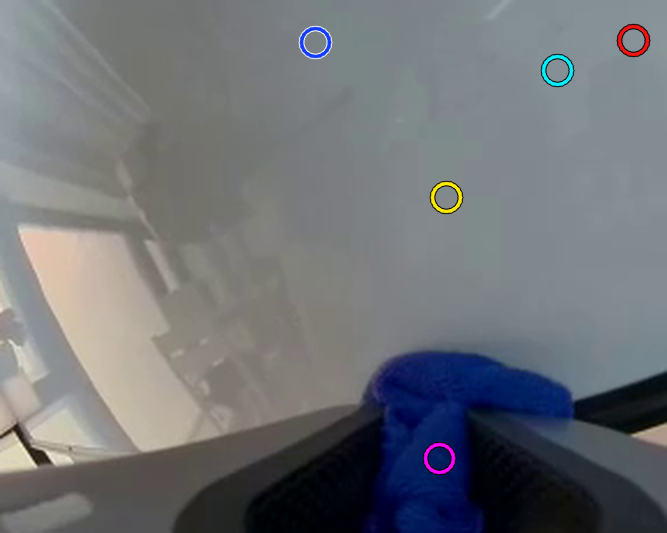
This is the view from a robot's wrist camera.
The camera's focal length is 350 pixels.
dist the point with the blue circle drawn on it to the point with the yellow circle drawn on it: 2.5 inches
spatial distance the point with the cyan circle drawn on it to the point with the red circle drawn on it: 0.9 inches
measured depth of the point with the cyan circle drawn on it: 2.7 inches
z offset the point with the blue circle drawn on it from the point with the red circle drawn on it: 1.6 inches
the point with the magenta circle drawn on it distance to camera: 3.8 inches
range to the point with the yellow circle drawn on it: 3.8 inches
